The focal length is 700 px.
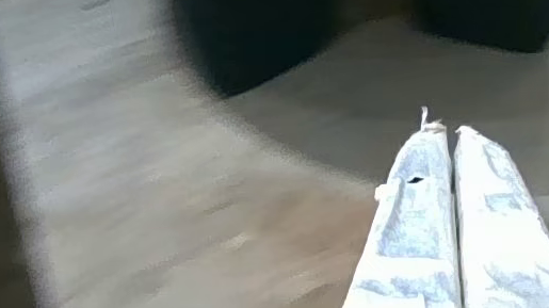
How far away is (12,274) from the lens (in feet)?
2.990

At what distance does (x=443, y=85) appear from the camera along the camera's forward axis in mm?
1060

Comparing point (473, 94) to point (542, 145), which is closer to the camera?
point (542, 145)

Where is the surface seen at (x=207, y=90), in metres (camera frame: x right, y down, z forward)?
(-0.100, -0.097, 1.103)

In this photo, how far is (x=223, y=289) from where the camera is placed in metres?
0.859

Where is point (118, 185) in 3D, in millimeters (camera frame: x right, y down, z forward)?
(-209, 46, 992)

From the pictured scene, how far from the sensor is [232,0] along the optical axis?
95.4cm

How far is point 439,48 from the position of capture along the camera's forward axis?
112.0 centimetres

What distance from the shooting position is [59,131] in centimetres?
108.0

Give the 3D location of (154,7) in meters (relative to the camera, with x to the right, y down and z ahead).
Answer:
(-0.204, -0.252, 1.259)

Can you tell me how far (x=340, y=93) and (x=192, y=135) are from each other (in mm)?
232

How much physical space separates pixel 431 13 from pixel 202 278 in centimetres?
56.6

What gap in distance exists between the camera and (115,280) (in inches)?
34.99

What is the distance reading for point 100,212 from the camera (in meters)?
0.963

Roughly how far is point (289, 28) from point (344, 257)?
14.76 inches

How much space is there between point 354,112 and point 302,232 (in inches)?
9.13

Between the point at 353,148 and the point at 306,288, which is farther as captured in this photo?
the point at 353,148

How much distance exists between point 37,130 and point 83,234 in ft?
0.732

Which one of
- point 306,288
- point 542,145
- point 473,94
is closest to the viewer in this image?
point 306,288

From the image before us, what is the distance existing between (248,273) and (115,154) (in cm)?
29.2

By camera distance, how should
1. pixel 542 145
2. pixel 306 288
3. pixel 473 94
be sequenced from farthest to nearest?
1. pixel 473 94
2. pixel 542 145
3. pixel 306 288

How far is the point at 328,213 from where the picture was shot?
91.7 centimetres

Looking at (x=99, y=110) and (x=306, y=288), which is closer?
(x=306, y=288)
